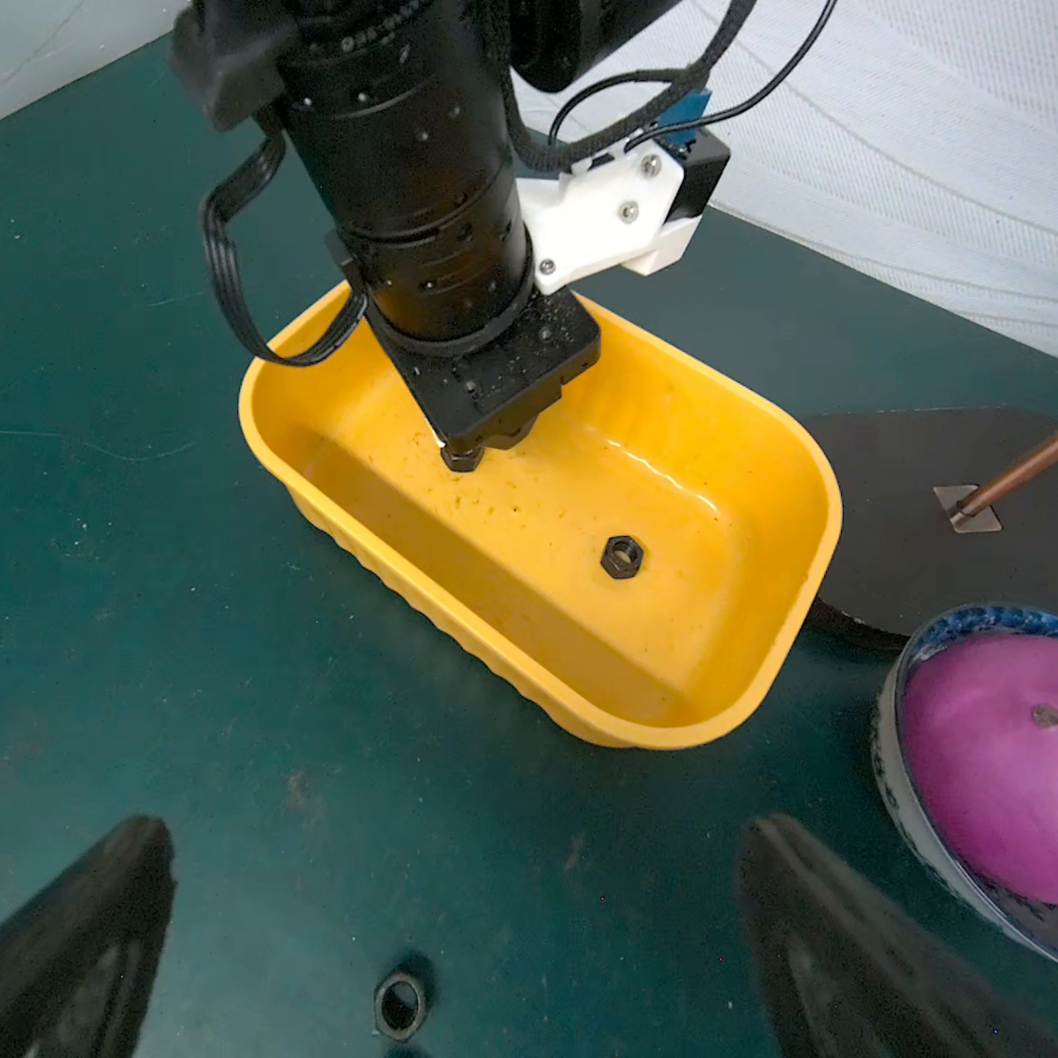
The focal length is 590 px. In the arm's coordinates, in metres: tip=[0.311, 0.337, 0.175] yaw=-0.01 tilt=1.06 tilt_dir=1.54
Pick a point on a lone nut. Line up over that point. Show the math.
Lone nut: pixel (398, 1005)
Going straight down, the gripper lands at: (431, 909)
Offset right in the image ~ -0.012 m
Offset up in the image ~ -0.027 m
Image right, in the arm's axes = (cos(yaw), sin(yaw)) = (cos(-0.01), sin(-0.01)) = (1.000, -0.010)
Image up, in the arm's axes = (-sin(yaw), cos(yaw)) = (0.010, 1.000)
Move = offset right * image right + offset up * image up = -0.012 * (1.000, -0.010) + (-0.027) * (0.010, 1.000) = (-0.012, -0.027) m
Goal = tip + move = (0.311, 0.337) + (-0.012, -0.027) = (0.299, 0.310) m
Length of the move = sqrt((-0.012)**2 + (-0.027)**2) = 0.030 m
Already lined up (within 0.02 m)? 0.030 >= 0.02, so no
